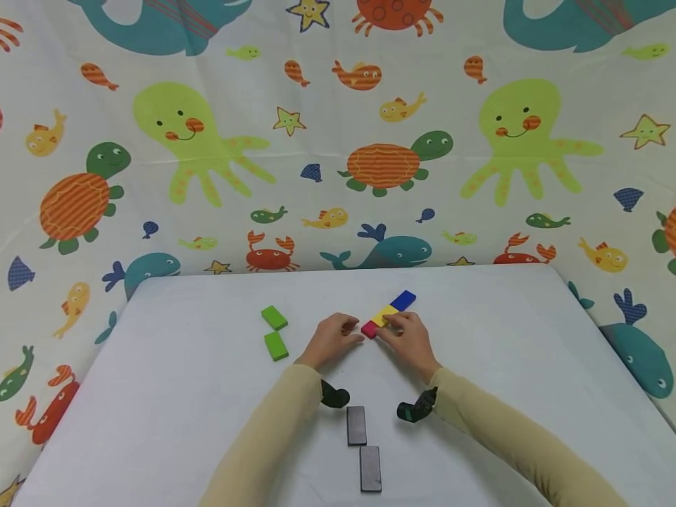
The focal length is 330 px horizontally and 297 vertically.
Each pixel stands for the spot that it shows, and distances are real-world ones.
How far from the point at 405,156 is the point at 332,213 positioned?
8.51 inches

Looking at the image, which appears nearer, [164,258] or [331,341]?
[331,341]

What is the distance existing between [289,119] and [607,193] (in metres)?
0.620

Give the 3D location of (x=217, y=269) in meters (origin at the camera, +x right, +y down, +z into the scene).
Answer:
(-0.315, 0.047, 0.860)

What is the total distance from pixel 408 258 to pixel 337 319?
31.9cm

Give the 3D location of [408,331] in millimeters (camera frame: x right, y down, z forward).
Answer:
(129, 158, 602)

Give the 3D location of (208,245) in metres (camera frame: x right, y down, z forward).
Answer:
(-0.316, -0.022, 0.808)

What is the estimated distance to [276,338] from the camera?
2.188 ft

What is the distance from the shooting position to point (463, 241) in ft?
2.621

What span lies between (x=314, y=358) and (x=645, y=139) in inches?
26.52

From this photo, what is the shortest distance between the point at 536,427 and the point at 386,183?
1.743 feet

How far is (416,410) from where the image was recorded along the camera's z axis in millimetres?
499

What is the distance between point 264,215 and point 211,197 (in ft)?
0.402

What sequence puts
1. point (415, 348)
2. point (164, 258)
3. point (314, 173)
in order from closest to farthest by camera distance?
point (415, 348) < point (314, 173) < point (164, 258)

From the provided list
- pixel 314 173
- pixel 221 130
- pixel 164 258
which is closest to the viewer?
pixel 221 130

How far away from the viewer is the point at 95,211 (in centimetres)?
63.2

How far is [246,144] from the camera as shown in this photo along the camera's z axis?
659 millimetres

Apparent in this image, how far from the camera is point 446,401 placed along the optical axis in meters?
0.479

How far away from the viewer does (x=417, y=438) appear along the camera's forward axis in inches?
20.57

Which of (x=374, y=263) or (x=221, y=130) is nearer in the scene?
(x=221, y=130)

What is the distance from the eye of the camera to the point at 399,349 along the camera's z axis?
592 millimetres

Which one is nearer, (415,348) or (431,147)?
(415,348)

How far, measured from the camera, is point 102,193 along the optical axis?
63.3 centimetres
